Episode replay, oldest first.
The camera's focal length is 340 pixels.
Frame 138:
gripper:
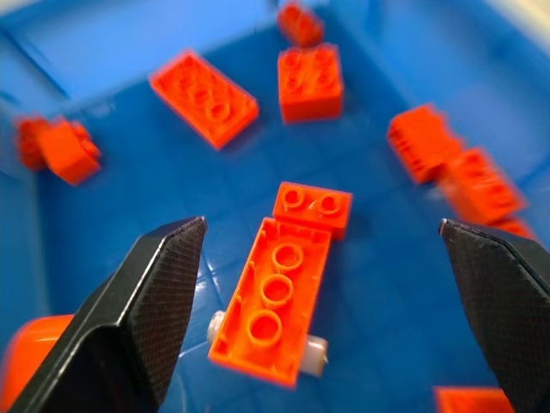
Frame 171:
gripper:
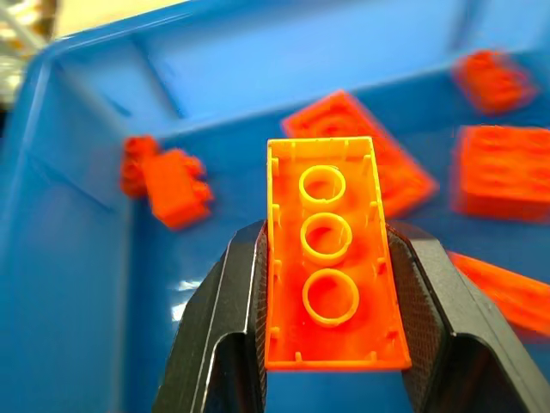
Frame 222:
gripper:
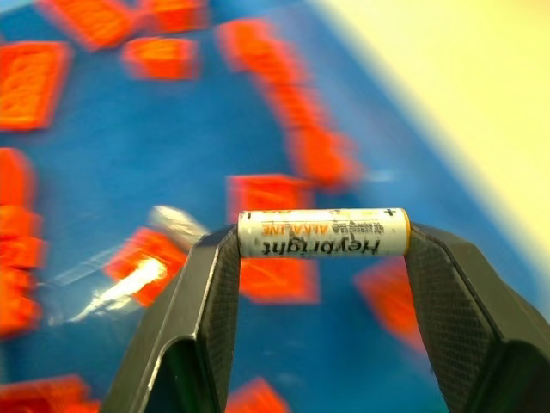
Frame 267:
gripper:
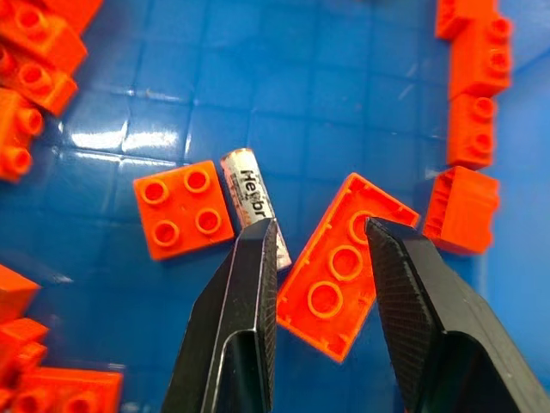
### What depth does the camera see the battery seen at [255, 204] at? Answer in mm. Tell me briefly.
I'd estimate 126 millimeters.

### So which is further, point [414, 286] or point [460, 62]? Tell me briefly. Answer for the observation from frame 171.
Point [460, 62].

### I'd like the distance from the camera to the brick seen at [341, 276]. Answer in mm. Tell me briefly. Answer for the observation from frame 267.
The camera is 125 millimeters from the brick seen at [341, 276].

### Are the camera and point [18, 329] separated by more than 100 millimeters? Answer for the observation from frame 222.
yes

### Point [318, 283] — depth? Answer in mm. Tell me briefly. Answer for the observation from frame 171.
Around 88 millimeters.

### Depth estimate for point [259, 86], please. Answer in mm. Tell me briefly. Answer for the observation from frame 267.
It's roughly 156 millimeters from the lens.

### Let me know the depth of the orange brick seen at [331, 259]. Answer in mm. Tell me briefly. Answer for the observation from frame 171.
Its depth is about 88 millimeters.

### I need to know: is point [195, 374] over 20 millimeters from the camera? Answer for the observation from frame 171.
yes

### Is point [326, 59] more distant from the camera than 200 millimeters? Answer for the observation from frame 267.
no

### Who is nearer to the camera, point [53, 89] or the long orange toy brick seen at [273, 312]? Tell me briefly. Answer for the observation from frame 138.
The long orange toy brick seen at [273, 312].

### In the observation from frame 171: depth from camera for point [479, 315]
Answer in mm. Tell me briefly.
Point [479, 315] sits about 60 millimeters away.

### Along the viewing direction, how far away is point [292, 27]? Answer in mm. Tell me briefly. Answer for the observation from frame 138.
219 millimeters, roughly.

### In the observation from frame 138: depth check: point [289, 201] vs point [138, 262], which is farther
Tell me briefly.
That would be point [289, 201].

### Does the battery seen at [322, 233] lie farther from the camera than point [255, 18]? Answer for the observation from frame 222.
no

